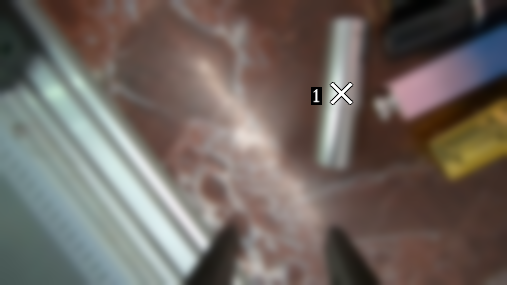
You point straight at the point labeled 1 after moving 0.03 m to the right and 0.05 m up.
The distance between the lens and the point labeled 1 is 0.11 m.
